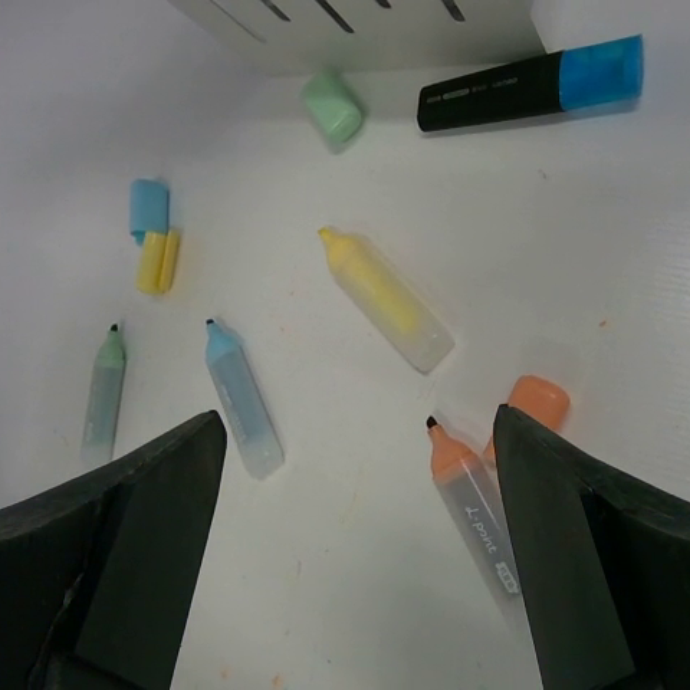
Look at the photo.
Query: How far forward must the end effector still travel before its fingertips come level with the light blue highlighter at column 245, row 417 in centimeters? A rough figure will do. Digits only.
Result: 10
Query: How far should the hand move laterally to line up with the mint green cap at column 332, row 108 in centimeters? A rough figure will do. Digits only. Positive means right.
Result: -2
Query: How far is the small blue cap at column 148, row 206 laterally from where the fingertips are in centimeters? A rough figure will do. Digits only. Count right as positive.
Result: -15
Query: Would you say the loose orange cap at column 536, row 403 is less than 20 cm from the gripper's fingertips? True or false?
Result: True.
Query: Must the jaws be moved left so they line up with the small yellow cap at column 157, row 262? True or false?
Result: True.
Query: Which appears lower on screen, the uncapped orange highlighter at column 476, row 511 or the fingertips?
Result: The uncapped orange highlighter at column 476, row 511.
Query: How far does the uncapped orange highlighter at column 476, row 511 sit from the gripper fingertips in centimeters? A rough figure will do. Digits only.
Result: 12
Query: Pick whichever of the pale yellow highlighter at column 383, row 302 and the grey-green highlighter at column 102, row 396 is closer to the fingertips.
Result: pale yellow highlighter
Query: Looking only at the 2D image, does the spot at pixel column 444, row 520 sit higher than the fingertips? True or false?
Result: False.
